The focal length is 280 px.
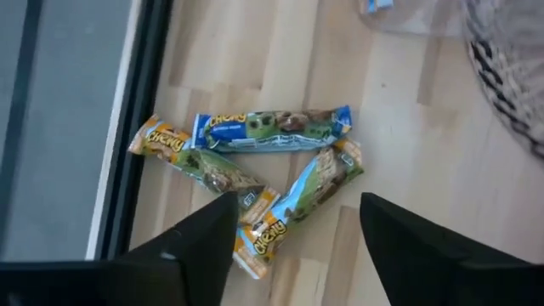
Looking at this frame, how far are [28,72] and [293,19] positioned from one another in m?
1.465

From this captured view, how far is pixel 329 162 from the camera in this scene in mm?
219

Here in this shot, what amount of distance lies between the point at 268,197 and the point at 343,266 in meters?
0.088

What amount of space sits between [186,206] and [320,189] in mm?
124

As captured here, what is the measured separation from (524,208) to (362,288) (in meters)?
0.145

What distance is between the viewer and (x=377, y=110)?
0.233 metres

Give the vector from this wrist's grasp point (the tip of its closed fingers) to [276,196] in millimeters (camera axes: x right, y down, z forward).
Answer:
(-8, 16, 129)

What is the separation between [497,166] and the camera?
22.2 cm

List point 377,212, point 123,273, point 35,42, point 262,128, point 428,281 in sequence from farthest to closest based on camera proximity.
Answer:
1. point 35,42
2. point 262,128
3. point 377,212
4. point 428,281
5. point 123,273

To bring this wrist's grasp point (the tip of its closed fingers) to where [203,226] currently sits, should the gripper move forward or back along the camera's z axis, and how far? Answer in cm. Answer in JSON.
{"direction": "back", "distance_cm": 3.5}

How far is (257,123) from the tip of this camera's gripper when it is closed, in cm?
12.2

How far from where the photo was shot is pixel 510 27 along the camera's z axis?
0.216 metres

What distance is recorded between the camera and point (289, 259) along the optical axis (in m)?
0.241

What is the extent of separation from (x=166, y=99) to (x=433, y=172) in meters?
0.243

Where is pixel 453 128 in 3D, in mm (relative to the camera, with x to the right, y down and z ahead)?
(148, -22, 226)

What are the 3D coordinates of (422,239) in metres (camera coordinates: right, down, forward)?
(0.037, 0.021, 0.067)

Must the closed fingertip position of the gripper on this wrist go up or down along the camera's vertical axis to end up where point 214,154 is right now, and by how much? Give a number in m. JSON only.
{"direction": "up", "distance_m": 0.020}

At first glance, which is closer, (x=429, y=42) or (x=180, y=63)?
(x=429, y=42)

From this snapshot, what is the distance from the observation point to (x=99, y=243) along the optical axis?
9.65 inches

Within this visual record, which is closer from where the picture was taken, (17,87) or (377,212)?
(377,212)

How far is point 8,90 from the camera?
1.213 m

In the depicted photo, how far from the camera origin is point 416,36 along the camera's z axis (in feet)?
0.752

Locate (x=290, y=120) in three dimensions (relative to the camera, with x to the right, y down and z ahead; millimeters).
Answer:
(13, -28, 217)

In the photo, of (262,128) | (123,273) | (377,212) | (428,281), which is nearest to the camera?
(123,273)

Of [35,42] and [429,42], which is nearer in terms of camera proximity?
[429,42]

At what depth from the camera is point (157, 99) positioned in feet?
0.834

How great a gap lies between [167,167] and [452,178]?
247mm
